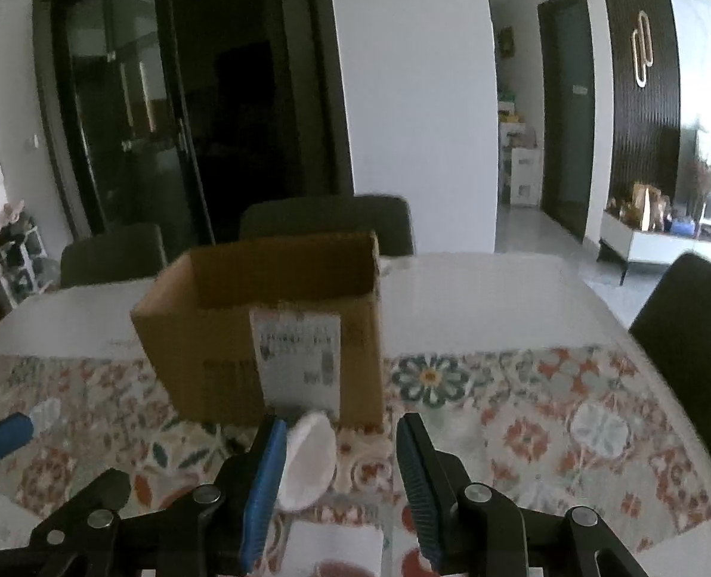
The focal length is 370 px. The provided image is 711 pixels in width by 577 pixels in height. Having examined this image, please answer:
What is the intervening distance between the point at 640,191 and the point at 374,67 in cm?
182.8

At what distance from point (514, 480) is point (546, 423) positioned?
8.3 cm

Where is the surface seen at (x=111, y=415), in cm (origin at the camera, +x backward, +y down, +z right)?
(-38.4, 16.0, -32.0)

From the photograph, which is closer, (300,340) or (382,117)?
(300,340)

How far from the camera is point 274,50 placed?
1349 millimetres

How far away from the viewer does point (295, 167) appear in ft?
5.270

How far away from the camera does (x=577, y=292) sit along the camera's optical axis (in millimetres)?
551

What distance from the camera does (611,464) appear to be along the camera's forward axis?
270 mm

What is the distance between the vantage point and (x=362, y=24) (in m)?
1.140

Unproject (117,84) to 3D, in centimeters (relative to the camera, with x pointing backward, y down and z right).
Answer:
(-134.3, -106.5, -115.6)

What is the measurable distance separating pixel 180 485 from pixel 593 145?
121.73 inches

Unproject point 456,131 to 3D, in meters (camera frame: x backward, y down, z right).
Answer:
(-1.331, -0.629, 0.398)

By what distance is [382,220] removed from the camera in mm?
722

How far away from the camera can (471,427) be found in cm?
34.3

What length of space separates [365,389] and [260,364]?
0.098 metres

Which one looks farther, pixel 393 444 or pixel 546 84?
pixel 546 84

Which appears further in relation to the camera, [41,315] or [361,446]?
[41,315]

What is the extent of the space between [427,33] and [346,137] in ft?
1.800

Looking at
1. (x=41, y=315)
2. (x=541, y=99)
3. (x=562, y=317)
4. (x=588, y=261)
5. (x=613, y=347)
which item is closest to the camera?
(x=613, y=347)

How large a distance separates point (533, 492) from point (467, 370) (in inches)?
6.94

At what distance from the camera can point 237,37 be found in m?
1.307

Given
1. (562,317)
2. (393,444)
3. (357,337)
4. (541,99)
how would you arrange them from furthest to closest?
(541,99) > (562,317) > (393,444) > (357,337)

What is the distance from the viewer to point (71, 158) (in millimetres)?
1485
